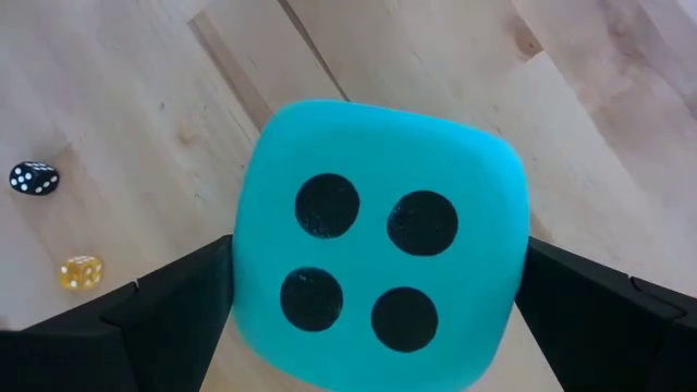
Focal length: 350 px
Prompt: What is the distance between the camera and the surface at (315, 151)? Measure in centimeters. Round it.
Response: 9 cm

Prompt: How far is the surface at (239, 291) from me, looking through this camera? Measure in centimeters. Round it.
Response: 10 cm

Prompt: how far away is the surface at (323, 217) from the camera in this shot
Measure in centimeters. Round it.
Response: 9 cm

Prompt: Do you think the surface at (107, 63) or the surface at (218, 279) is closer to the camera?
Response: The surface at (218, 279)

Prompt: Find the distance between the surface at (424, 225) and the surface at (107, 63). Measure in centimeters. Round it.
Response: 18 cm

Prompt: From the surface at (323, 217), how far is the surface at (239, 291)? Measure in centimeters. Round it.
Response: 3 cm

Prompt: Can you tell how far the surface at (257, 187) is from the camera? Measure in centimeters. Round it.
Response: 9 cm

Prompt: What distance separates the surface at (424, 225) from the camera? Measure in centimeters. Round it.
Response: 9 cm

